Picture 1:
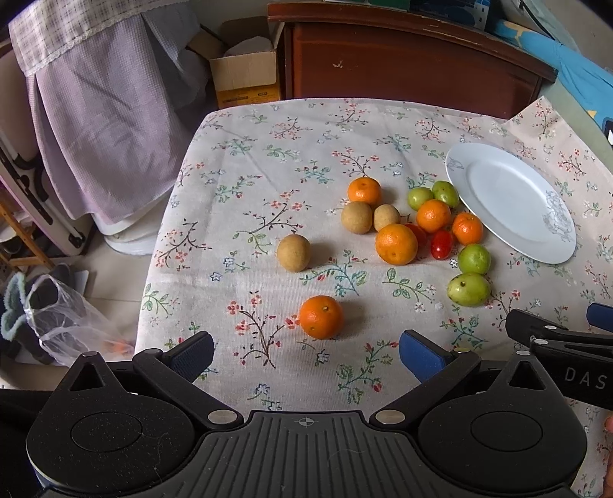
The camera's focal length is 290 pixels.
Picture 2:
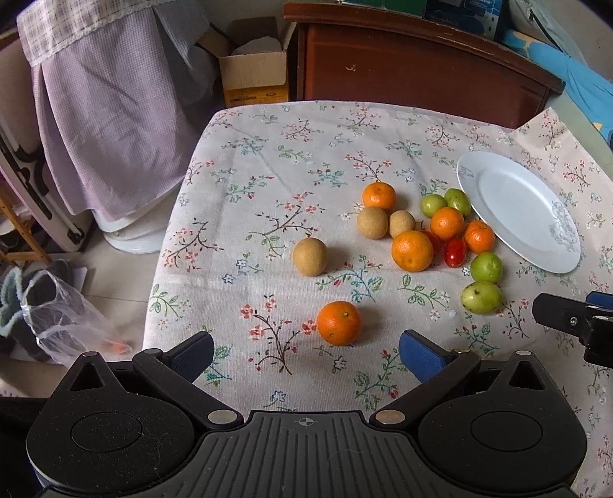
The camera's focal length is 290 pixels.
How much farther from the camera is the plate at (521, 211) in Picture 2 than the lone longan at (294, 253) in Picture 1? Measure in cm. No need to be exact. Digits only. 7
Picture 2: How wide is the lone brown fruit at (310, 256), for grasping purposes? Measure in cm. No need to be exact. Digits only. 3
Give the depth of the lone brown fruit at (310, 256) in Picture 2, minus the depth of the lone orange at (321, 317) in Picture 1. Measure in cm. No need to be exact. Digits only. 3
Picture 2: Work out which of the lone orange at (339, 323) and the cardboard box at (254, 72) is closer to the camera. lone orange
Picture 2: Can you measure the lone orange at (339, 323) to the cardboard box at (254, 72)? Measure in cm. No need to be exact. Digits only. 48
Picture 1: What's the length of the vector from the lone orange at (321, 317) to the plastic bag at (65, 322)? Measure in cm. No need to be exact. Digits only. 51
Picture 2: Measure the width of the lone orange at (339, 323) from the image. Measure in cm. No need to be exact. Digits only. 3
